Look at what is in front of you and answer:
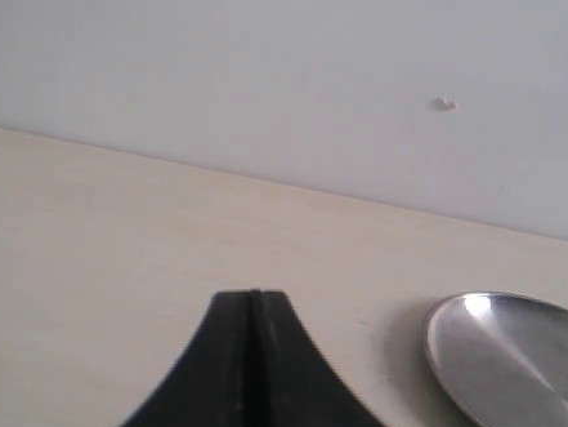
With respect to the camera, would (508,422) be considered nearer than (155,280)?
Yes

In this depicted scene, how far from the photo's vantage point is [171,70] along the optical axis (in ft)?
2.158

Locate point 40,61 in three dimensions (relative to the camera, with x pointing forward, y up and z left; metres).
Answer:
(0.662, 0.163, 0.262)

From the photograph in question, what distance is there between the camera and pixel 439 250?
2.133ft

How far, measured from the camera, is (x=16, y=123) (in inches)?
27.62

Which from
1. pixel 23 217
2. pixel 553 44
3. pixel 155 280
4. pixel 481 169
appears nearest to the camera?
pixel 155 280

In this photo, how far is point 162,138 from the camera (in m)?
0.699

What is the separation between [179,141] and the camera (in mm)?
700

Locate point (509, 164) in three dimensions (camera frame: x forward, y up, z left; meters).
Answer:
(0.690, 0.053, -0.238)

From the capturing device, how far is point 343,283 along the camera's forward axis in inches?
21.99

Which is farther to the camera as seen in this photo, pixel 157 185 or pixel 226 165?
pixel 226 165

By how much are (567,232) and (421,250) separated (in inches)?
7.66

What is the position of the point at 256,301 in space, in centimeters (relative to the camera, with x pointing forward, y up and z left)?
(11.2, -1.5, 0.5)

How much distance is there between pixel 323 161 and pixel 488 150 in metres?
0.173

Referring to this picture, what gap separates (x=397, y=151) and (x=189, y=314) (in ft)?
1.048

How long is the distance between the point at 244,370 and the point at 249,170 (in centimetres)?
62.7

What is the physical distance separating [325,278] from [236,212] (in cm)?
12.6

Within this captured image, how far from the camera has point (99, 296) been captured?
1.562 ft

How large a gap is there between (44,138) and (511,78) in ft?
1.653

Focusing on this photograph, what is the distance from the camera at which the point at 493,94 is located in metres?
0.651

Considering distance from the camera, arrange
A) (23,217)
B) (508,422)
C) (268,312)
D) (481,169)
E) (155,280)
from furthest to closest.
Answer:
1. (481,169)
2. (23,217)
3. (155,280)
4. (508,422)
5. (268,312)

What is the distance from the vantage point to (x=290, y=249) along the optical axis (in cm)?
59.1

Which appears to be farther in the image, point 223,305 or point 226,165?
point 226,165
